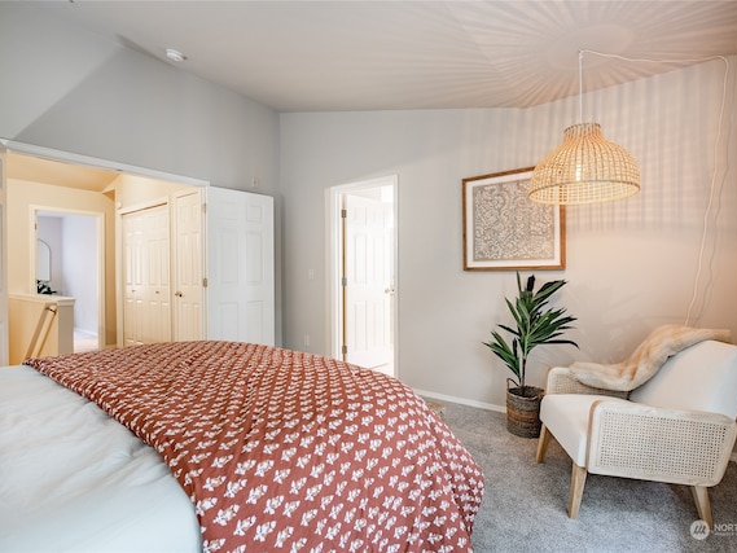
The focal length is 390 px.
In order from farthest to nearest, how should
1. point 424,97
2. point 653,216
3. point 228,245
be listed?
point 228,245 → point 424,97 → point 653,216

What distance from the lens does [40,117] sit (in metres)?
2.60

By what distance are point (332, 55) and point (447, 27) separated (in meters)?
0.86

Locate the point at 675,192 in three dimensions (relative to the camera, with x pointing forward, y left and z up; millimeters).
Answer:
(2364, -1875, 514)

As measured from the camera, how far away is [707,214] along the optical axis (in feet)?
7.44

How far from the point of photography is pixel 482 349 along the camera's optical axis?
3.11 meters

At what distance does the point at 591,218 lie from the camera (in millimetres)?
2651

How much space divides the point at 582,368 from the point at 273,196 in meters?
3.32

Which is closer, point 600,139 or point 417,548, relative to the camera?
point 417,548

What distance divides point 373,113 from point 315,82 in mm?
686

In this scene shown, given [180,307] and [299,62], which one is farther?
[180,307]

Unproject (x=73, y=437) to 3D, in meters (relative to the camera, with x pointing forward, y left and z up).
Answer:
(0.96, 0.72, -0.39)

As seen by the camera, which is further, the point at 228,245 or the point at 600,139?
the point at 228,245

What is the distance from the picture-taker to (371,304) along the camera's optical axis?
14.2ft

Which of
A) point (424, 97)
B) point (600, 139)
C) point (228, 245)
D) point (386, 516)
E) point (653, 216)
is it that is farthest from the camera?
point (228, 245)

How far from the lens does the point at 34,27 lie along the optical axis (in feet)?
8.38

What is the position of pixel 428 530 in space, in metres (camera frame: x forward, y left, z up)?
(1.19, -0.18, -0.77)

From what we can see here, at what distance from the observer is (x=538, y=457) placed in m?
2.16

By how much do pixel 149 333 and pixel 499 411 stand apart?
4.16m

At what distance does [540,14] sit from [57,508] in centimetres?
248

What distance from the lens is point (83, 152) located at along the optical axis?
2.78 metres

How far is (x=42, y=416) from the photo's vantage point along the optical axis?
1084 millimetres

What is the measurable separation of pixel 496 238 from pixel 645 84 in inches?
52.0
